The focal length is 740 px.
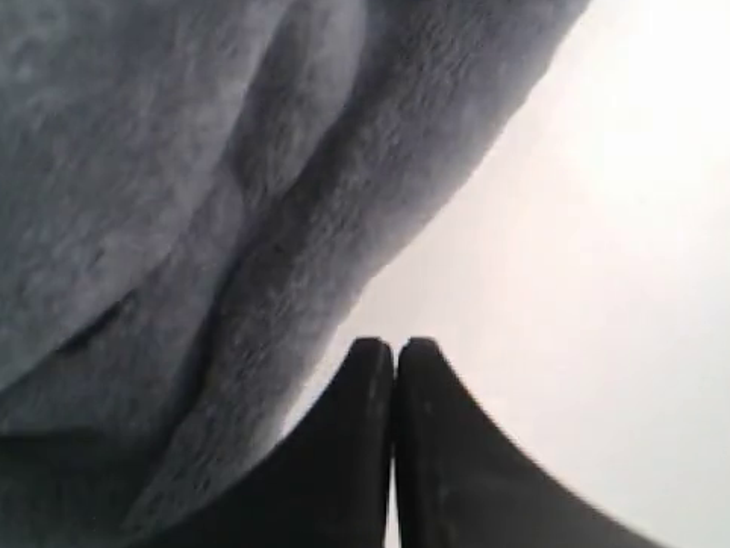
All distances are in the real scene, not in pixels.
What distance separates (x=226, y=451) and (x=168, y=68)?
95 millimetres

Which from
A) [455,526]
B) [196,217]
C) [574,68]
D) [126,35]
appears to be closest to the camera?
[455,526]

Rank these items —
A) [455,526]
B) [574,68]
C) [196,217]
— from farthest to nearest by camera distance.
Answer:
1. [574,68]
2. [196,217]
3. [455,526]

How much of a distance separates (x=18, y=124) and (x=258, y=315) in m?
0.078

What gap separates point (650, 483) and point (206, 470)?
0.445 ft

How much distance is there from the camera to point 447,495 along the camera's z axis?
0.237ft

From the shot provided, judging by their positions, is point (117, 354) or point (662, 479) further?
point (662, 479)

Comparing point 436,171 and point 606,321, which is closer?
point 436,171

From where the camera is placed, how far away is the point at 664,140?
0.721 ft

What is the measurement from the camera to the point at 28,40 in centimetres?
11.9

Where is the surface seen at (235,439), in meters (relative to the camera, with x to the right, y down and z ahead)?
(-0.031, 0.040, 0.186)

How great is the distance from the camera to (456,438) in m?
0.085

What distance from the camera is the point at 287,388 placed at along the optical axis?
187 millimetres

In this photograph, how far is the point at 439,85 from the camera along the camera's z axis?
19.0 cm

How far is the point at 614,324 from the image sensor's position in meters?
0.227

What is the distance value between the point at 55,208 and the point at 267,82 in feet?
0.179

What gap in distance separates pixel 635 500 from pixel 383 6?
16.5 cm

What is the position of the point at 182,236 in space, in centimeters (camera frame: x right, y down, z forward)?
(-4.2, -0.9, 17.2)

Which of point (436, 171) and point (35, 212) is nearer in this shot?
point (35, 212)

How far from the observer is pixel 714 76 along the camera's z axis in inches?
8.59

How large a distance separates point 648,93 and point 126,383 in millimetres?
165

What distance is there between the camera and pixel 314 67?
0.169 metres

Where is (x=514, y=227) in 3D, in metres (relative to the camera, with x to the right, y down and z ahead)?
(0.045, -0.014, 0.221)
